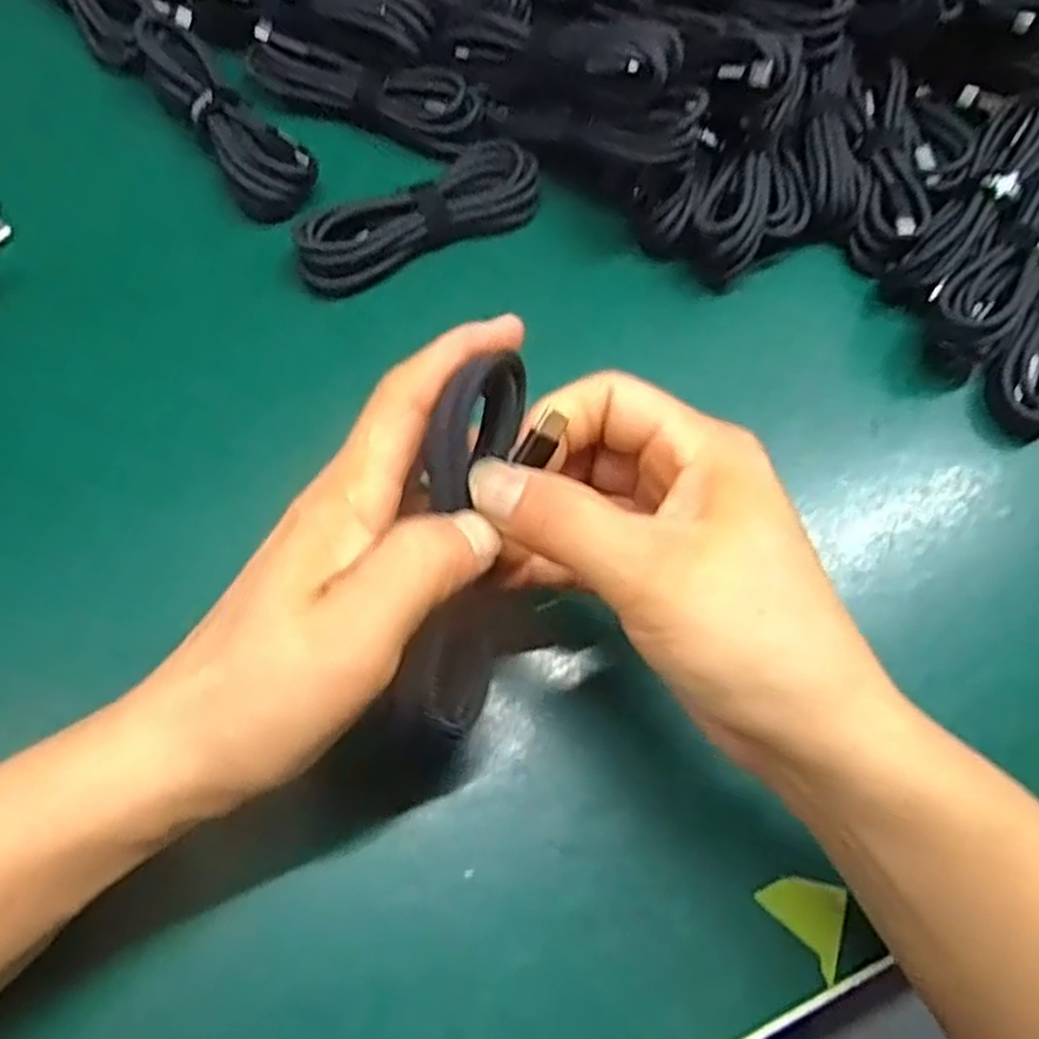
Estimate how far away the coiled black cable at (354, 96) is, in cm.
38.6
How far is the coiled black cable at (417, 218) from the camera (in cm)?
35.9
